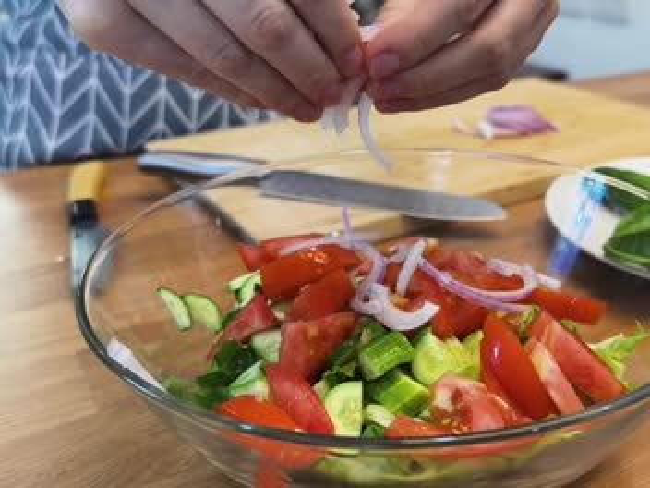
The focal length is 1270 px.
Any idea how far pixel x=312, y=318 is from the chopped lettuce @ x=619, y=350 (centimeters)? Reply in plain English. Answer: The chopped lettuce @ x=619, y=350 lies at a distance from pixel x=312, y=318 of about 14.4 centimeters.
Any idea how far the red tomato @ x=268, y=420 is from the glass bowl rim @ x=409, y=442 (centimeters)? Reply in plain English. Answer: The glass bowl rim @ x=409, y=442 lies at a distance from the red tomato @ x=268, y=420 of about 8.0 centimeters.
Any idea how far the sliced red onion @ x=477, y=292 is from the cucumber slice @ x=399, y=392 (centimeters)? Reply in plain English. Answer: The cucumber slice @ x=399, y=392 lies at a distance from the sliced red onion @ x=477, y=292 of about 7.7 centimeters.
Any idea how far pixel x=39, y=246 is from pixel x=375, y=87 (centimeters)? Reply in plain English. Answer: Pixel x=375, y=87 lies at a distance from pixel x=39, y=246 of about 29.5 centimeters.
